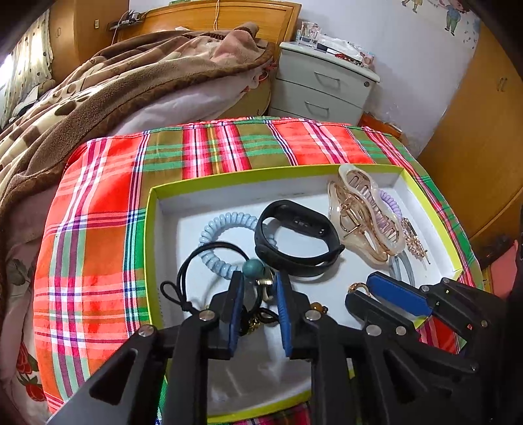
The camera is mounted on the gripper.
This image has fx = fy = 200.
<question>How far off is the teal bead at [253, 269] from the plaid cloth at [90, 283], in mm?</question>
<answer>~129mm</answer>
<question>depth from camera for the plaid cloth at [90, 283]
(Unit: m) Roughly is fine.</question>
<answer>~0.11m</answer>
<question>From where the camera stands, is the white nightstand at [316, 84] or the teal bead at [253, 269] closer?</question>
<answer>the teal bead</answer>
